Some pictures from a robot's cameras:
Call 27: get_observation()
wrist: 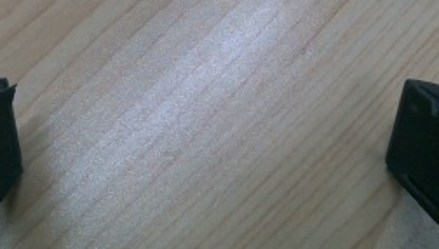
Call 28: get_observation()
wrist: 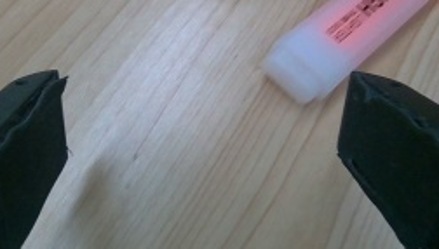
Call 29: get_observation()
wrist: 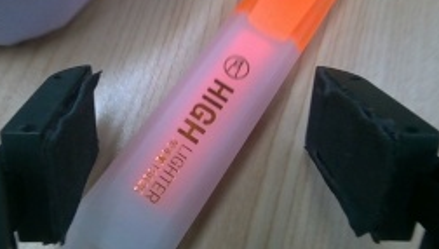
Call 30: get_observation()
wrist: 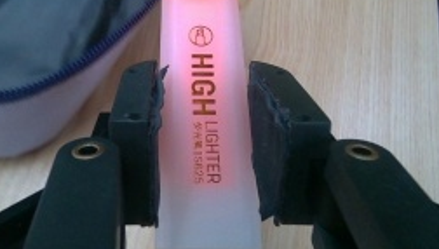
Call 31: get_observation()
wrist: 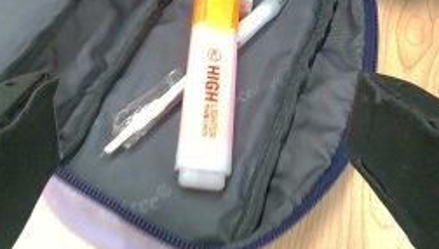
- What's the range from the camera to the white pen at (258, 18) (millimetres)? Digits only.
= 221
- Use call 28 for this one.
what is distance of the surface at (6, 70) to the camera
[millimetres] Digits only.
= 130
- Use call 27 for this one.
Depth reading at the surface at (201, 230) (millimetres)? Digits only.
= 93
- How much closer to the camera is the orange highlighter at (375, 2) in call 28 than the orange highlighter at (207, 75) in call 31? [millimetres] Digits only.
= 43
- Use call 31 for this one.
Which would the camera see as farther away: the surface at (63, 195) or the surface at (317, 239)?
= surface at (317, 239)
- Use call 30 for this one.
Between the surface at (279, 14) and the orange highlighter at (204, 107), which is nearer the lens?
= orange highlighter at (204, 107)
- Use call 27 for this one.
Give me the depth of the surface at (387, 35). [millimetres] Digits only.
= 116
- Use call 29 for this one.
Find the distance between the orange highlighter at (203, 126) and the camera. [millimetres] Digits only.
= 99
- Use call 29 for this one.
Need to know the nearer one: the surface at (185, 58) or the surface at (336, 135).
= surface at (336, 135)
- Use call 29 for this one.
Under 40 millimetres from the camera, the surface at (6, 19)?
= no
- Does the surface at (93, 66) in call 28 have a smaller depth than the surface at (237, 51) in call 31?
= yes
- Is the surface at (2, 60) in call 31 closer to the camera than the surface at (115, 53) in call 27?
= no
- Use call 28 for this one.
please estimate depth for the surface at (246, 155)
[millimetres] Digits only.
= 131
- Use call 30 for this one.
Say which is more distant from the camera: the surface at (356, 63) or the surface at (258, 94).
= surface at (356, 63)
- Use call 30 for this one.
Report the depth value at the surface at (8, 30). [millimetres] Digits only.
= 160
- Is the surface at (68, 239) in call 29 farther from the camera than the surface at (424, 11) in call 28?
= no
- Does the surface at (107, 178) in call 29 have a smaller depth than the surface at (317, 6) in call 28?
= yes
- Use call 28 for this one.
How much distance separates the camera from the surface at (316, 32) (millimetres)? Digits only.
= 134
